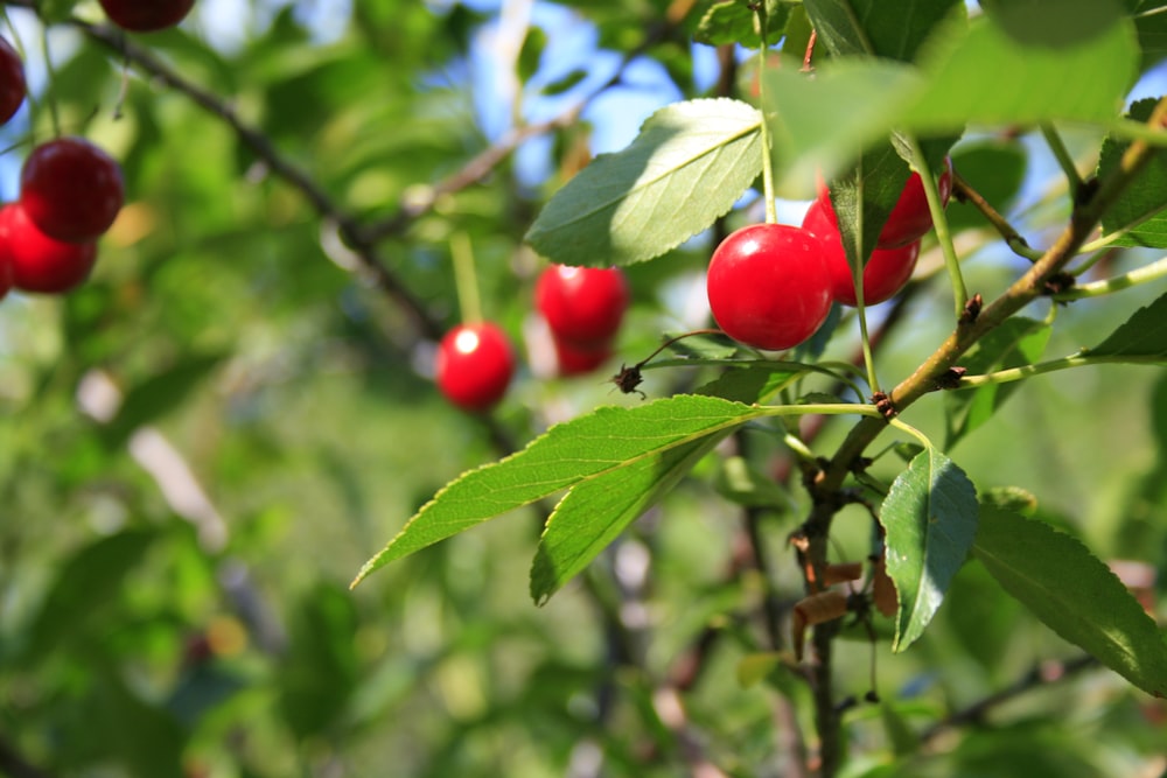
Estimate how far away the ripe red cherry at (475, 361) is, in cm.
61.2
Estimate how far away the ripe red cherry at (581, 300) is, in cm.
59.2
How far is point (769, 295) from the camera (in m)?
0.424
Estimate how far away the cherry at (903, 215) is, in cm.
41.8
